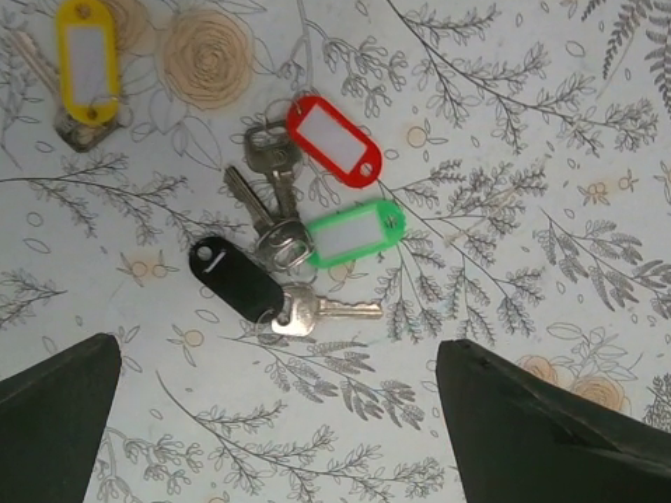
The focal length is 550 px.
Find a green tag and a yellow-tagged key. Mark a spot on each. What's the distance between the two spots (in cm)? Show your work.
Green tag: pixel (353, 234), depth ≈ 24.6 cm
Yellow-tagged key: pixel (88, 59), depth ≈ 21.4 cm
Difference in the image plane ≈ 12.7 cm
Depth difference = 24.6 - 21.4 = 3.2 cm
Distance = √(difference in the image plane² + depth difference²) = √(12.7² + 3.2²) = 13.1 cm
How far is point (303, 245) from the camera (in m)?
0.24
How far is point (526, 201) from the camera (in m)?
0.26
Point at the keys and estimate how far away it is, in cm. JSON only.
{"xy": [287, 237], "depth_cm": 24.3}
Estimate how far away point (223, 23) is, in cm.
22.1
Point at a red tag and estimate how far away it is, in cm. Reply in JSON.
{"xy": [332, 139], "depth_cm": 23.5}
